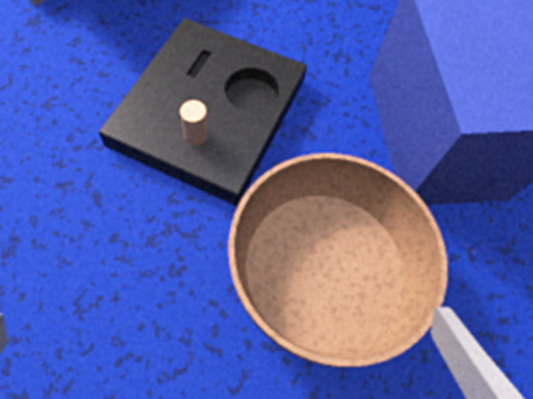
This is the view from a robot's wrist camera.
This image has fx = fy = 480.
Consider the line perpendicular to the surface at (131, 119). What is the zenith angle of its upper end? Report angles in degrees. 0
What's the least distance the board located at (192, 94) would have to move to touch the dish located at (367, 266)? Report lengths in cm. 0.9
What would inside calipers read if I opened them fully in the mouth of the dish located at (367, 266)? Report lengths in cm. 7.8
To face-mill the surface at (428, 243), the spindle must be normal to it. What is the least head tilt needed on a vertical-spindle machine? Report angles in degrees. 83
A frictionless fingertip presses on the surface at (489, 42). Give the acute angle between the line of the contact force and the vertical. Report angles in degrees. 0
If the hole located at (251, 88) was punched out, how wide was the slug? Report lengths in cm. 2.7
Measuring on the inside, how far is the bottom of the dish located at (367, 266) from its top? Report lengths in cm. 2.6
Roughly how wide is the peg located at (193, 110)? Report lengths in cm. 1.1
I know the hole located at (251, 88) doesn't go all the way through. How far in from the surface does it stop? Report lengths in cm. 0.9
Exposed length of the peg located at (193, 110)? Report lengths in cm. 2.0
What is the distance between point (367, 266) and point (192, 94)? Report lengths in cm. 11.4
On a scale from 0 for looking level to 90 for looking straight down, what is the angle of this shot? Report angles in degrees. 65
